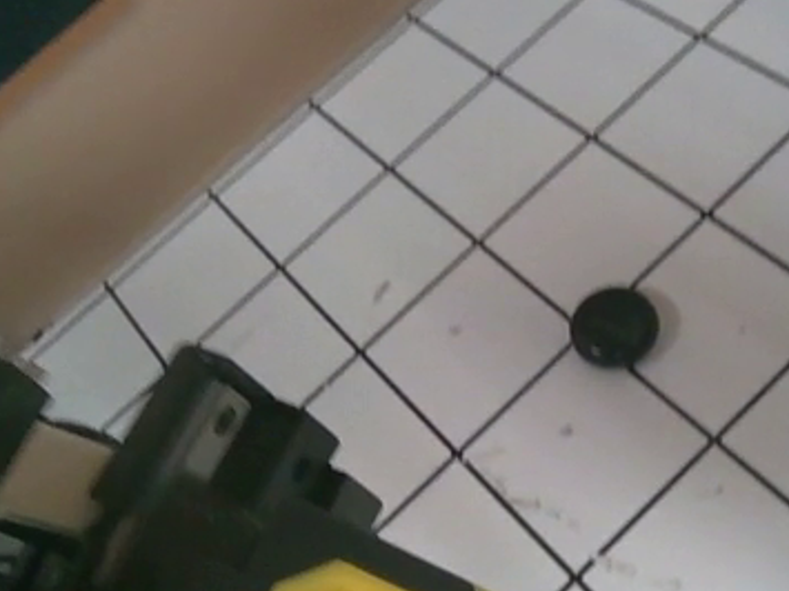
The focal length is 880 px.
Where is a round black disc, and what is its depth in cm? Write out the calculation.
Pixel: (614, 323)
Edge pixels: (572, 327), (658, 327)
Apparent span = 658 - 572 = 86 px
True span ≈ 4.7 cm
Distance from the camera = focal length × true span / apparent span = 880 × 4.7 / 86 = 48.1 cm
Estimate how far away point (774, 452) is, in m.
0.44
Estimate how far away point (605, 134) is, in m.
0.56
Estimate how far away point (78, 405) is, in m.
0.59
